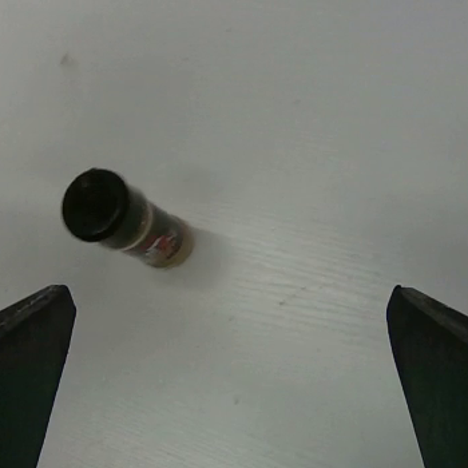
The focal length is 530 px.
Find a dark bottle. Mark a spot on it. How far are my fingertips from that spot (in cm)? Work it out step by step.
Where the fingertips would meet: at (226, 296), depth ~ 14.9 cm
Dark bottle: at (107, 211), depth ~ 27.5 cm
Ahead = object depth - fingertip depth = 27.5 - 14.9 = 12.6 cm
Right of the fingertips ~ -6.2 cm
Down from the fingertips ~ -2.6 cm
Straight-line distance = sqrt(ahead**2 + right**2 + down**2) = sqrt(12.6**2 + (-6.2)**2 + (-2.6)**2) = 14.3 cm
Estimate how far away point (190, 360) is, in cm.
34.9
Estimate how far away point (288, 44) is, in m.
0.38
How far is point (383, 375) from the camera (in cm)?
31.4
